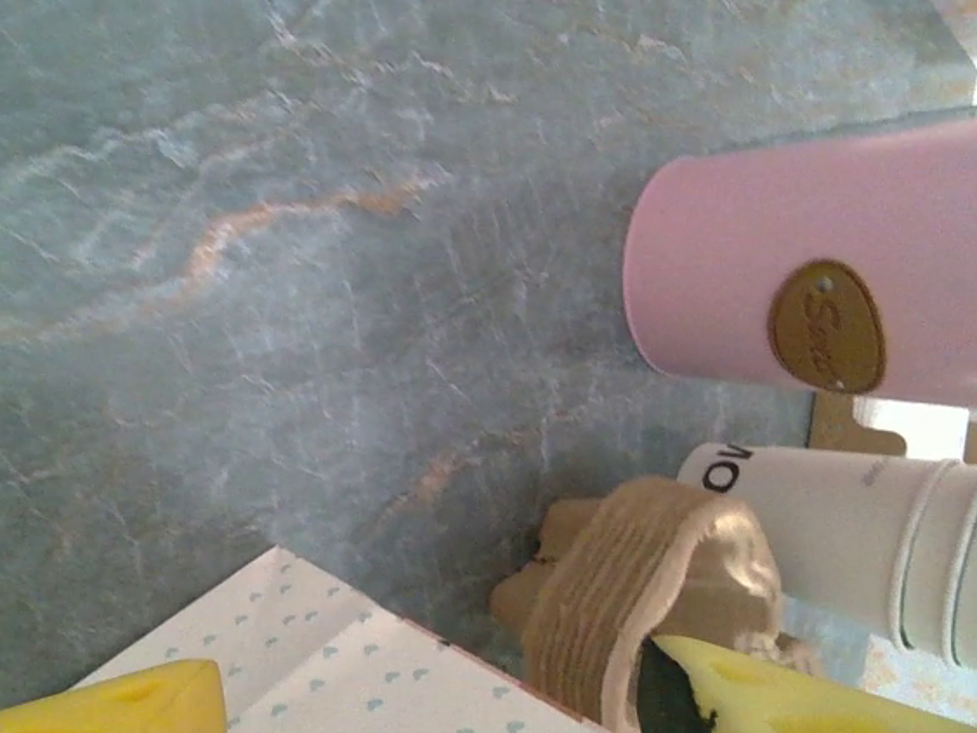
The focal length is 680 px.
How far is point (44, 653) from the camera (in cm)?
17.6
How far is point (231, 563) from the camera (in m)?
0.206
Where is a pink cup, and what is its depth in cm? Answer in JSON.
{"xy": [882, 212], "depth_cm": 22.8}
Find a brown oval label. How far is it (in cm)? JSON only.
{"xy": [823, 320], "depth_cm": 24.6}
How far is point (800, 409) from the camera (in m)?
0.449
